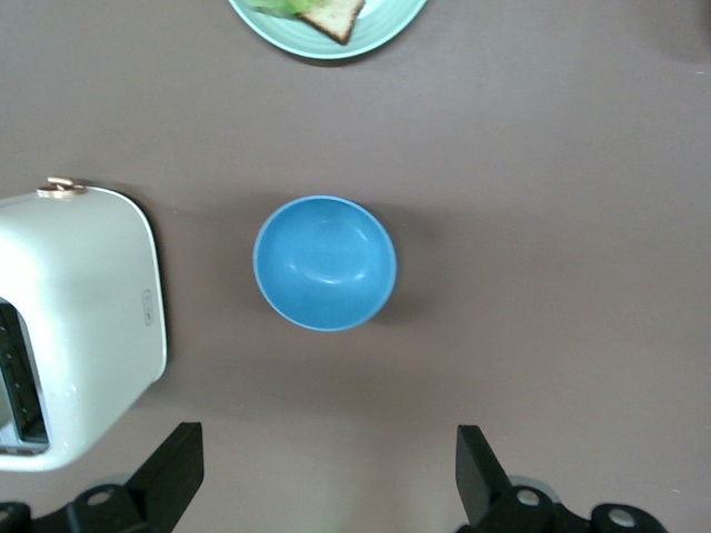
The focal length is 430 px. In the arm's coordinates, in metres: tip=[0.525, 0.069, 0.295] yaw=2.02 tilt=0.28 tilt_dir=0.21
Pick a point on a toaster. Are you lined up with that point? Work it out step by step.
Toaster: pixel (72, 327)
Where the gripper would land: (366, 233)
Gap right in the picture ~ -0.223 m
Gap up in the picture ~ -0.037 m
Picture right, in the arm's axes = (cos(yaw), sin(yaw)) = (cos(2.02), sin(2.02)) = (-0.434, 0.901)
Picture up, in the arm's axes = (-sin(yaw), cos(yaw)) = (-0.901, -0.434)
Move = gap right * picture right + gap up * picture up = -0.223 * (-0.434, 0.901) + (-0.037) * (-0.901, -0.434) = (0.130, -0.185) m
Target = tip + move = (0.525, 0.069) + (0.130, -0.185) = (0.655, -0.116) m
Length of the move = sqrt(0.130**2 + (-0.185)**2) = 0.226 m
Lined up (within 0.02 m)? 0.226 >= 0.02, so no
